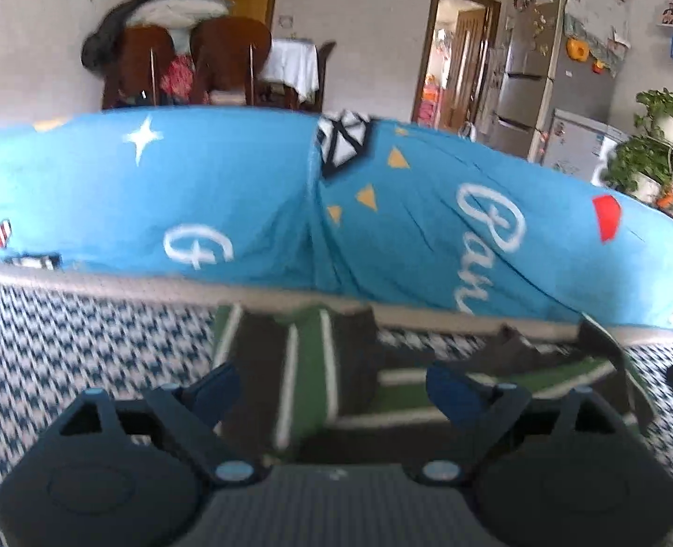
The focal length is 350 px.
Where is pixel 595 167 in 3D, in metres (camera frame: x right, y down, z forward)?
(1.304, -0.549, 1.354)

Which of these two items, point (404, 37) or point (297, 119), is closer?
point (297, 119)

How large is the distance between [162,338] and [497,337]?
310 mm

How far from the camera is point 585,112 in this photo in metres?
1.662

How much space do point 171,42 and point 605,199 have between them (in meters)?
1.600

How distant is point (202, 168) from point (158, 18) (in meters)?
1.307

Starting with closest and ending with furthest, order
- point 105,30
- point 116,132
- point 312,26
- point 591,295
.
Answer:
point 116,132 → point 591,295 → point 105,30 → point 312,26

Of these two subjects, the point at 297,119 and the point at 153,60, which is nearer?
the point at 297,119

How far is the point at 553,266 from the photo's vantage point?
1.116 ft

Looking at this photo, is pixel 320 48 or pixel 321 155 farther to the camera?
pixel 320 48

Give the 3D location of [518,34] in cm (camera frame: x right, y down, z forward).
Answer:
(130.3, -173.8, 183.5)

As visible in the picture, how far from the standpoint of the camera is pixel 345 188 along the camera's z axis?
1.033ft

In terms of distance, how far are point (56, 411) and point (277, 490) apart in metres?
0.260

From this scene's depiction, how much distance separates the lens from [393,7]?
3001mm

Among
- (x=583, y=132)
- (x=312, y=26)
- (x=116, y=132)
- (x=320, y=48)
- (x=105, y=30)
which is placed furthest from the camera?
(x=312, y=26)

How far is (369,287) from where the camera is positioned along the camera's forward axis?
338 mm

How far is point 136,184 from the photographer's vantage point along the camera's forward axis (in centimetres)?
30.9

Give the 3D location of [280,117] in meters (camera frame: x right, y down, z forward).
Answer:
(-0.054, -0.151, 0.313)

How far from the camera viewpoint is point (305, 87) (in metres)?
1.595

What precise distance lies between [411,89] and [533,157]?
2.161 meters

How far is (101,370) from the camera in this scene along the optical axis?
9.19 inches

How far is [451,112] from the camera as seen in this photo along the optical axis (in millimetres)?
3914

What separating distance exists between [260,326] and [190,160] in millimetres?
177
